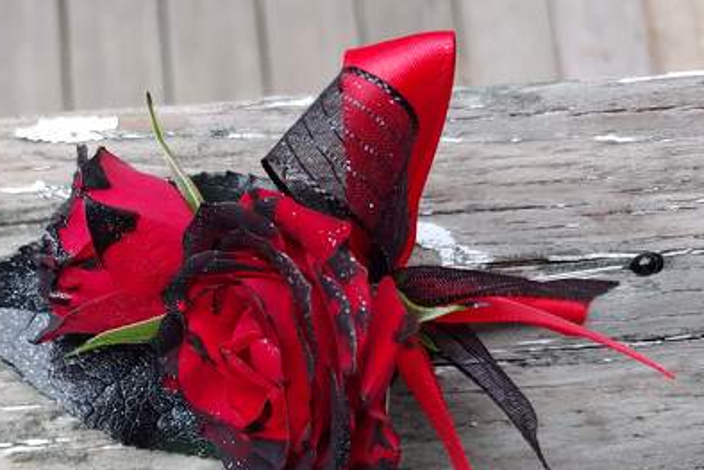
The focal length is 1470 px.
Q: What distance is there between the red rose at pixel <284, 349> and the green leaf at pixel <172, 163>?
A: approximately 5.0 cm
Q: How long is the green leaf at pixel <172, 163> in reality?
A: approximately 2.6 cm
Q: The black sheer fabric at pixel <488, 286> is how far from the camera?
A: approximately 30.1 cm
